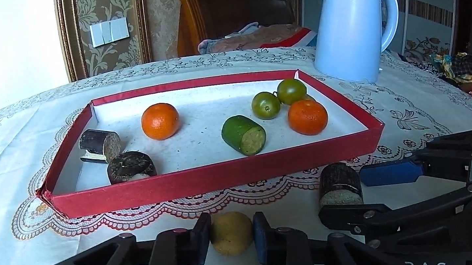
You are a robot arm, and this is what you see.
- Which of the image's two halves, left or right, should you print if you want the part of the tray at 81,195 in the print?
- Left
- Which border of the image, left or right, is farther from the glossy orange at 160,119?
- Right
